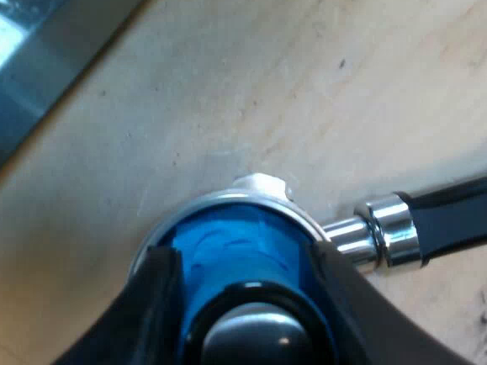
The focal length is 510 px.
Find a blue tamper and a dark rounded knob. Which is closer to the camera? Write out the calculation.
Blue tamper: pixel (218, 247), depth: about 12.9 cm
Dark rounded knob: pixel (251, 335), depth: about 8.3 cm
Depths: 8.3 < 12.9
Closer to the camera: dark rounded knob
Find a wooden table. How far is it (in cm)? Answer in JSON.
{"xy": [285, 88], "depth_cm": 17.7}
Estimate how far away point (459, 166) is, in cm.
18.1
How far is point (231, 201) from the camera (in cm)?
14.2
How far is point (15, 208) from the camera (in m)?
0.16
